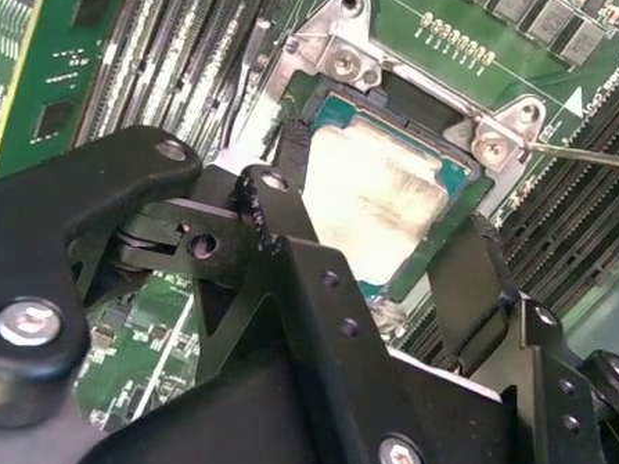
Q: The cpu at pixel (x=382, y=179) from point (x=154, y=358), distance?
A) 5 cm
B) 23 cm
C) 50 cm
D) 11 cm
A: D
Q: Point (x=593, y=67) from point (x=249, y=276), distance?
A) 11 cm
B) 7 cm
C) 4 cm
D) 2 cm
A: A
Q: Point (x=266, y=460) from point (x=189, y=111), distance?
A) 1 cm
B) 3 cm
C) 6 cm
D) 11 cm
A: D
Q: Point (x=478, y=363) from point (x=100, y=76), distance?
A) 17 cm
B) 12 cm
A: B
Q: So how far away from us is the cpu at pixel (x=382, y=179) in this picture?
A) 9 cm
B) 15 cm
A: B
